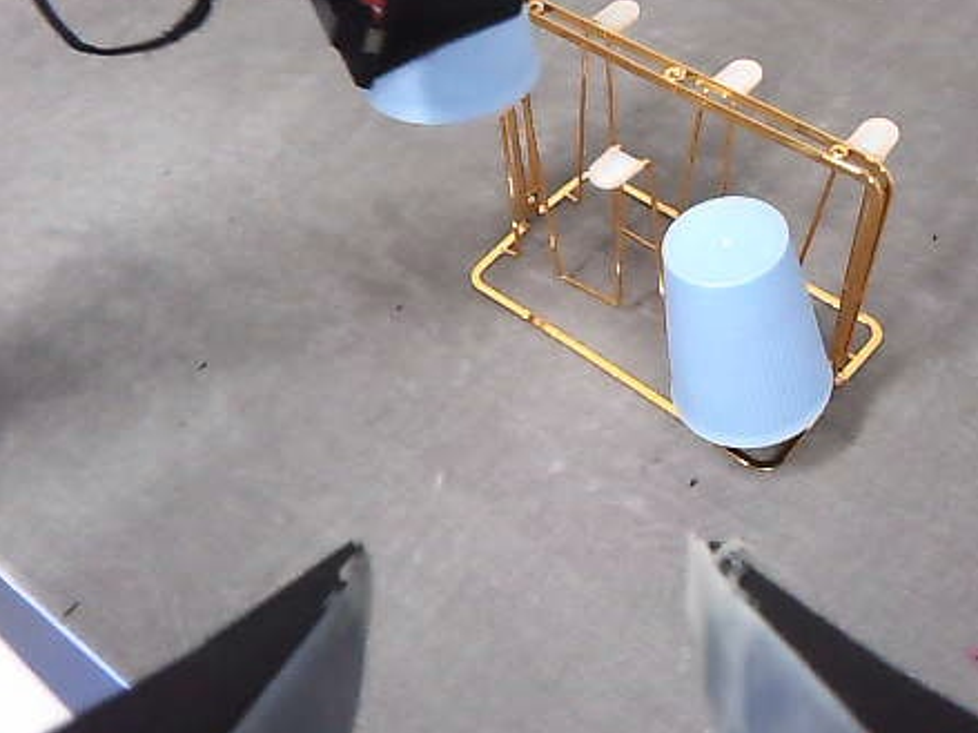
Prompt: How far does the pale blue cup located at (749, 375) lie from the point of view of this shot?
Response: The camera sees the pale blue cup located at (749, 375) at a depth of 46.4 cm.

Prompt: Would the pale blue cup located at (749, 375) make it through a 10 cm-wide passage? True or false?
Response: true

